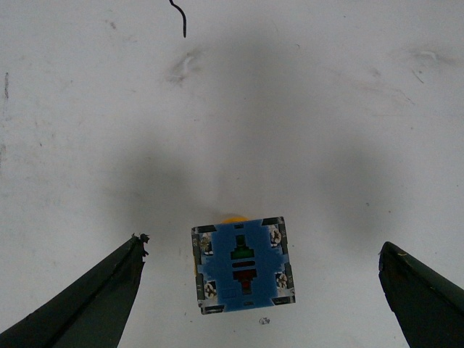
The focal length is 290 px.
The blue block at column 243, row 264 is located 0.010 m from the end effector's fingertips.
